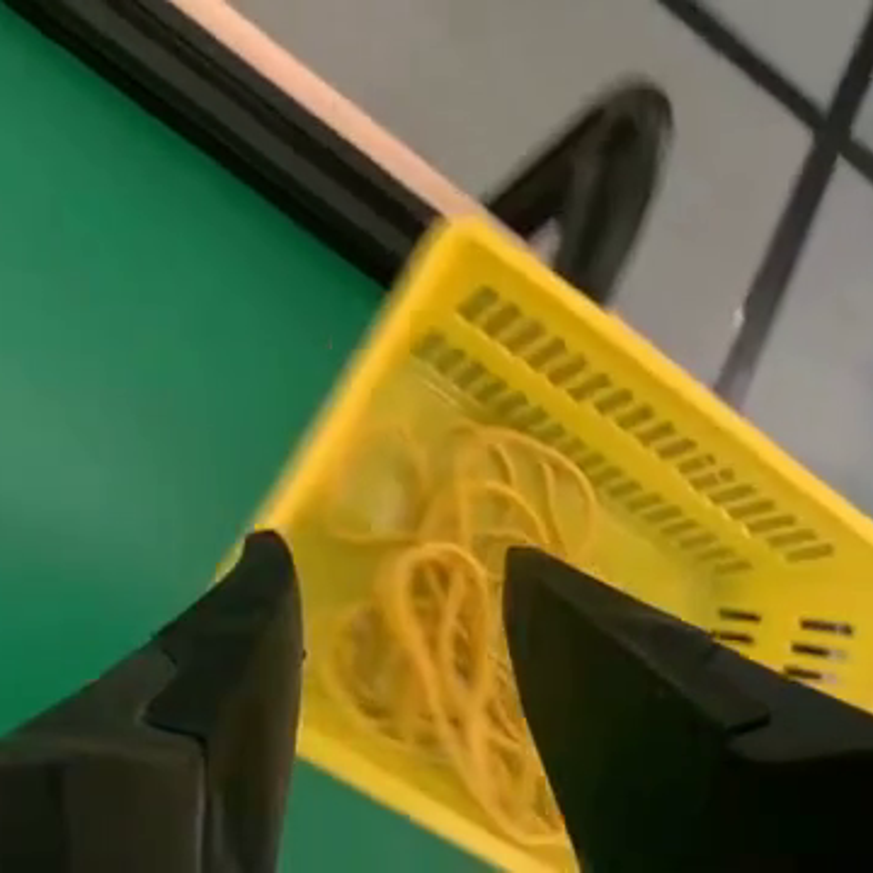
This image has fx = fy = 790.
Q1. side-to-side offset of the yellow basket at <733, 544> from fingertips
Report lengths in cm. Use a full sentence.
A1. The off-center distance of the yellow basket from the gripper centerline is 9.8 cm right.

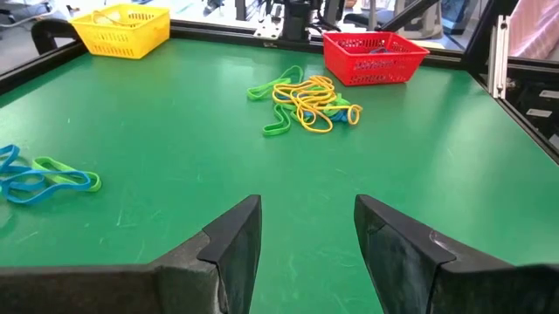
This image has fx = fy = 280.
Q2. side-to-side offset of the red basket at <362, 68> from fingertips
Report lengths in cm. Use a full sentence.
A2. The off-center distance of the red basket from the gripper centerline is 11.4 cm right.

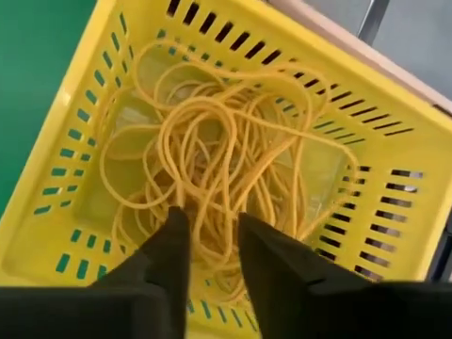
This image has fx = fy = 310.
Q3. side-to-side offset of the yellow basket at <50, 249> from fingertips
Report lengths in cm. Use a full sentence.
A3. The off-center distance of the yellow basket from the gripper centerline is 6.2 cm left.

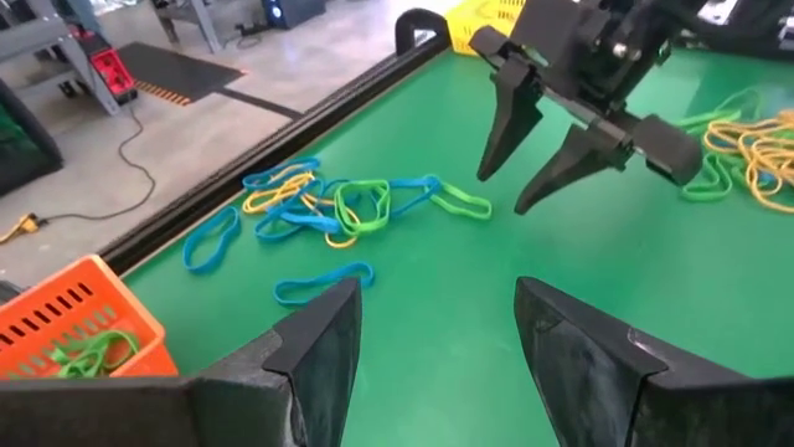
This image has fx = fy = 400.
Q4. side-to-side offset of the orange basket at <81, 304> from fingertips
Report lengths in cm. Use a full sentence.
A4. The off-center distance of the orange basket at <81, 304> from the gripper centerline is 23.9 cm left.

